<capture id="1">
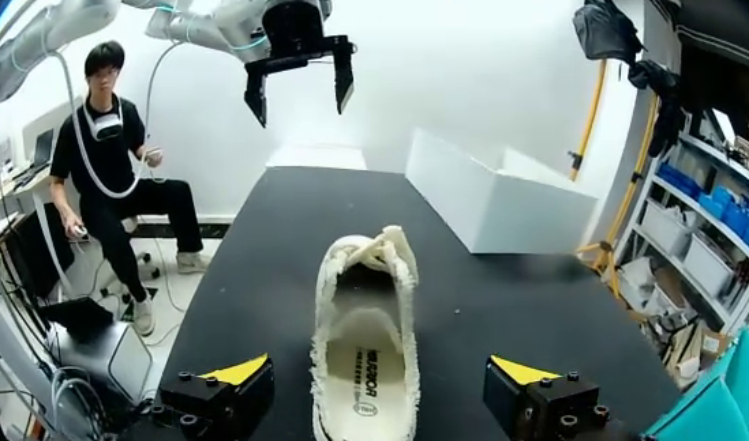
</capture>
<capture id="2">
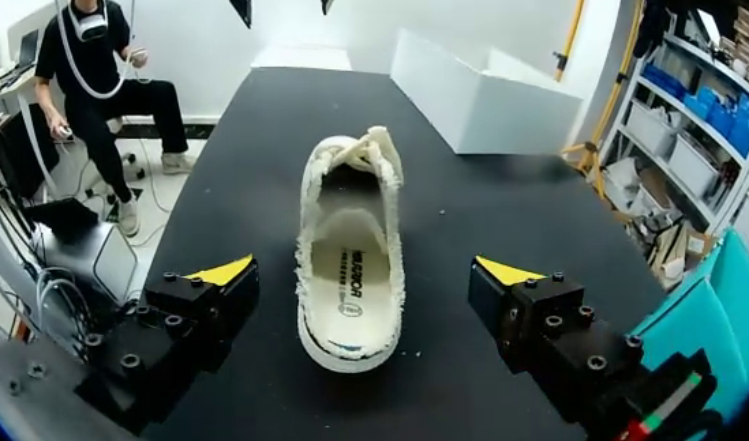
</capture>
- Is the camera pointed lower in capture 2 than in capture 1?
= yes
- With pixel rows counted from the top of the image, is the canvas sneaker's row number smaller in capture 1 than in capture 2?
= no
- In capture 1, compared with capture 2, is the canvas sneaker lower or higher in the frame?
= lower
